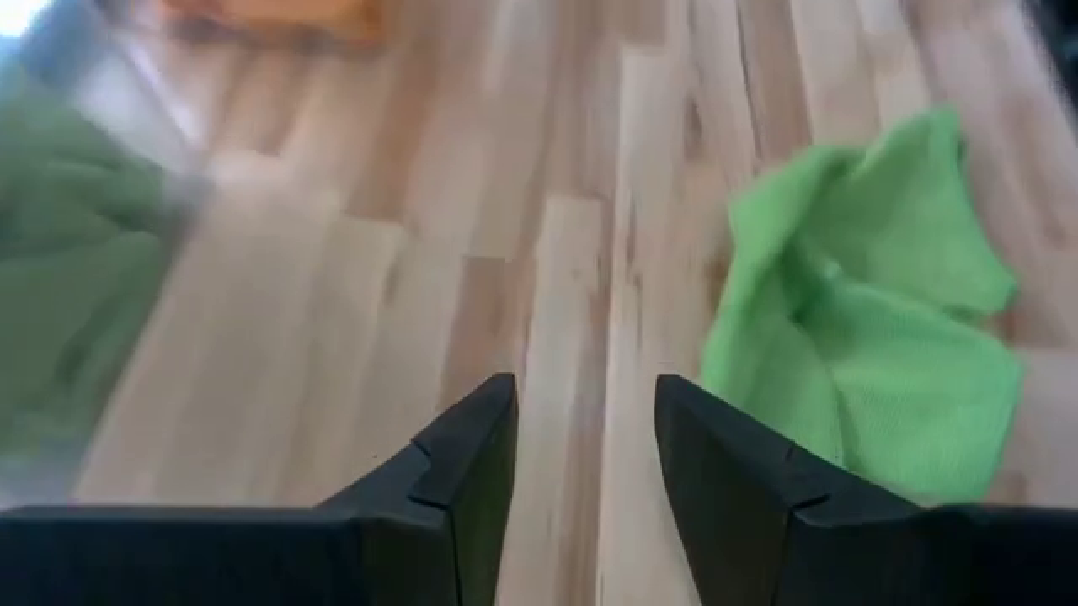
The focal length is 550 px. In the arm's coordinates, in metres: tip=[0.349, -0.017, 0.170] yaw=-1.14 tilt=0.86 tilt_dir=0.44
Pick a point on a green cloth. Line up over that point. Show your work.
Green cloth: at (80, 191)
Where the gripper would land: (570, 525)
Error right in the picture ≈ -0.232 m
Error up in the picture ≈ 0.136 m
Picture right, in the arm's axes = (cos(yaw), sin(yaw)) = (cos(-1.14), sin(-1.14)) = (0.418, -0.909)
Picture up, in the arm's axes = (-sin(yaw), cos(yaw)) = (0.909, 0.418)
Move = error right * picture right + error up * picture up = -0.232 * (0.418, -0.909) + 0.136 * (0.909, 0.418) = (0.027, 0.268) m
New position = tip + move = (0.349, -0.017) + (0.027, 0.268) = (0.376, 0.251) m
Distance to move = sqrt(0.027^2 + 0.268^2) = 0.269 m
Already lined up (within 0.02 m)? 0.269 >= 0.02, so no
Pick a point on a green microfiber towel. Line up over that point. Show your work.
Green microfiber towel: at (851, 356)
Where the gripper would land: (570, 525)
Error right in the picture ≈ 0.149 m
Error up in the picture ≈ 0.080 m
Picture right, in the arm's axes = (cos(yaw), sin(yaw)) = (cos(-1.14), sin(-1.14)) = (0.418, -0.909)
Picture up, in the arm's axes = (-sin(yaw), cos(yaw)) = (0.909, 0.418)
Move = error right * picture right + error up * picture up = 0.149 * (0.418, -0.909) + 0.080 * (0.909, 0.418) = (0.135, -0.102) m
New position = tip + move = (0.349, -0.017) + (0.135, -0.102) = (0.484, -0.119) m
Distance to move = sqrt(0.135^2 + (-0.102)^2) = 0.169 m
Already lined up (within 0.02 m)? 0.169 >= 0.02, so no
